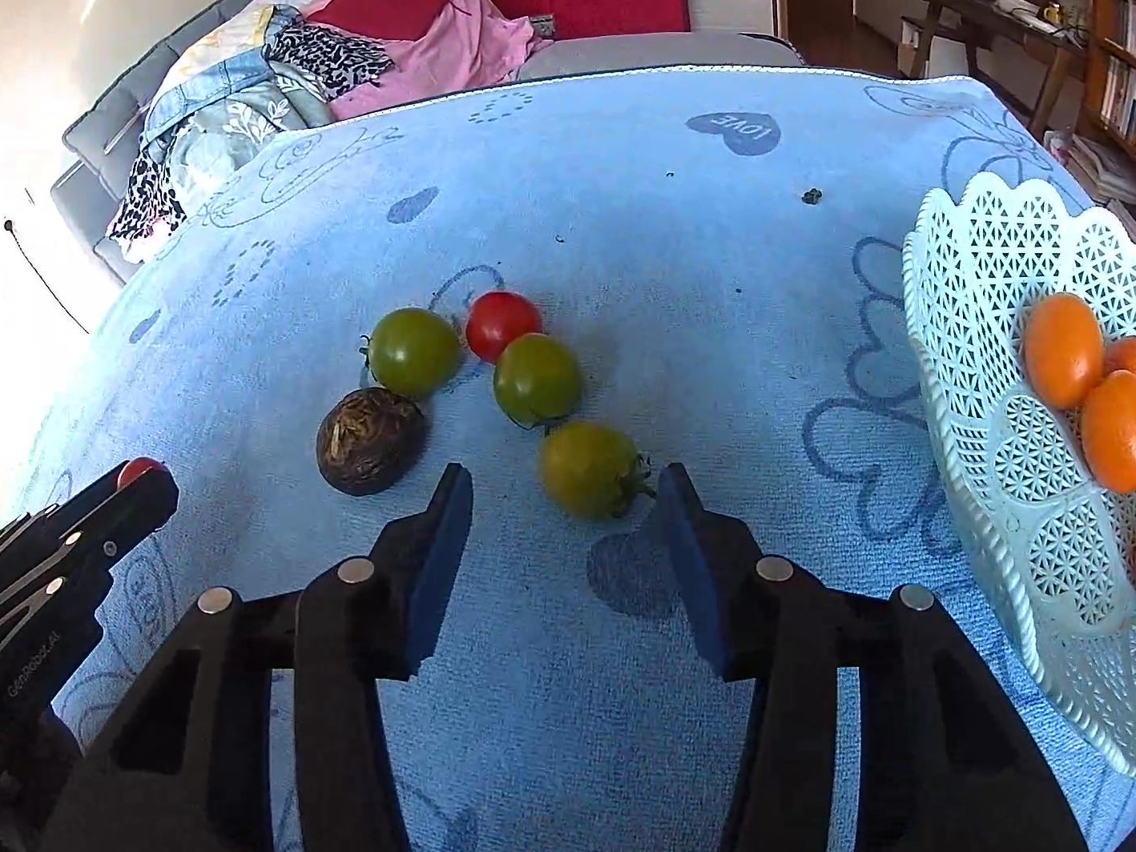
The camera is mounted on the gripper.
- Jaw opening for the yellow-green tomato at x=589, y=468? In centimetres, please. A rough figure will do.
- Approx. 3cm
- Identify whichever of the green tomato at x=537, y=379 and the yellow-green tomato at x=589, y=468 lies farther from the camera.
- The green tomato
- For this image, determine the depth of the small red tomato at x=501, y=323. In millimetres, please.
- Approx. 176mm
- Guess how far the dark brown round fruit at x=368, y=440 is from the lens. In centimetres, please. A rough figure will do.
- Approx. 15cm
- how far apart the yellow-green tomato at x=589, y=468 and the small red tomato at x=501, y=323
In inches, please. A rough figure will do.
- Approx. 3in
